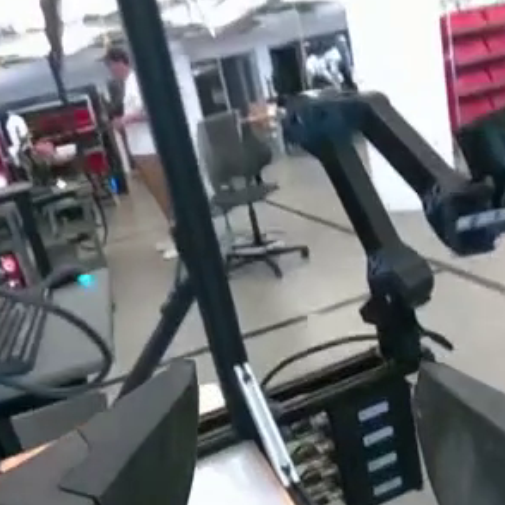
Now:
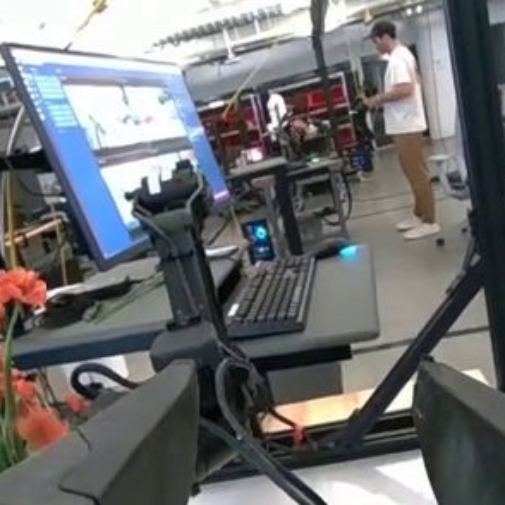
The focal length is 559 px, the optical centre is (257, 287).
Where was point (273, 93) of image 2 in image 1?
[13, 115]
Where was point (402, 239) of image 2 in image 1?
[161, 260]
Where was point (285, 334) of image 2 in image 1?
[11, 375]
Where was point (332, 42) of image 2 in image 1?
[74, 64]
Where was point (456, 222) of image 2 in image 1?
hidden
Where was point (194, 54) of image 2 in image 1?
out of view
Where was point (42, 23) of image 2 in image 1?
out of view
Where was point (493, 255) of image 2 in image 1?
[200, 269]
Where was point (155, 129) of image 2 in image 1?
out of view
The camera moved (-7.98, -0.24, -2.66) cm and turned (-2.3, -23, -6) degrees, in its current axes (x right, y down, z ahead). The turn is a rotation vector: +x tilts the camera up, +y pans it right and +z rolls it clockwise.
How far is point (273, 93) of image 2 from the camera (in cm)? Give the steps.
In image 1: (13, 115)
Lens distortion: small
Corrected for the turn = (13, 115) rotated by (2.3, 23, 6) degrees = (268, 93)
Shift in x = 268 - 273 = -5 px, too small to triangulate
Depth by eye ≈ 546.0 cm
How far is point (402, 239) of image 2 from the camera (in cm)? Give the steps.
In image 1: (161, 260)
Lens distortion: small
Corrected for the turn = (161, 260) rotated by (2.3, 23, 6) degrees = (393, 239)
Shift in x = 393 - 402 = -9 px, too small to triangulate
Depth by eye ≈ 469.1 cm
